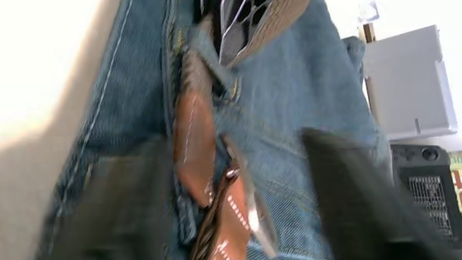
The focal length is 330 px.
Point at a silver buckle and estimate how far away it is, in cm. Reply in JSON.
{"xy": [260, 219], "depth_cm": 12.4}
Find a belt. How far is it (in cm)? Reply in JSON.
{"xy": [235, 215], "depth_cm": 11.7}
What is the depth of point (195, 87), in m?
0.121
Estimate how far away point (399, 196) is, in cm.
6.3
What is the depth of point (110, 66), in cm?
10.8
